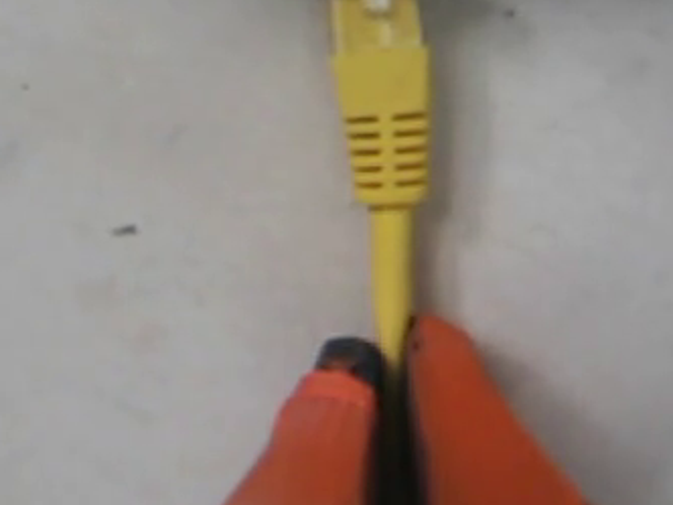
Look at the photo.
Q: Point [536, 260] closer than 0.08 m to the lens?
a: Yes
b: No
A: b
Q: the depth at point [71, 382]?
a: 0.06 m
b: 0.13 m
A: b
Q: What is the Euclidean distance between point [434, 39] and point [71, 382]?
a: 0.06 m
b: 0.11 m
c: 0.04 m
d: 0.02 m
A: a
Q: please estimate depth for point [641, 459]
a: 0.07 m
b: 0.14 m
A: b
Q: Say the depth of point [532, 372].
a: 0.07 m
b: 0.26 m
c: 0.13 m
A: c
Q: Would point [442, 5] be more than 0.085 m from the camera in this shot?
a: Yes
b: No
A: a
